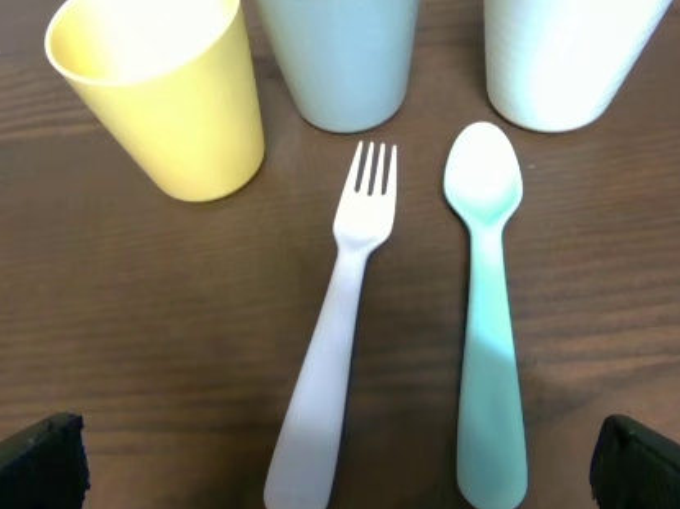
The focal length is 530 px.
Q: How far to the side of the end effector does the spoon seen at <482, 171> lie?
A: 0.07 m right.
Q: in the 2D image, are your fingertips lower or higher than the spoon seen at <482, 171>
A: Lower.
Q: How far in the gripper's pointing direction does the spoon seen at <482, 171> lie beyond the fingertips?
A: 0.16 m.
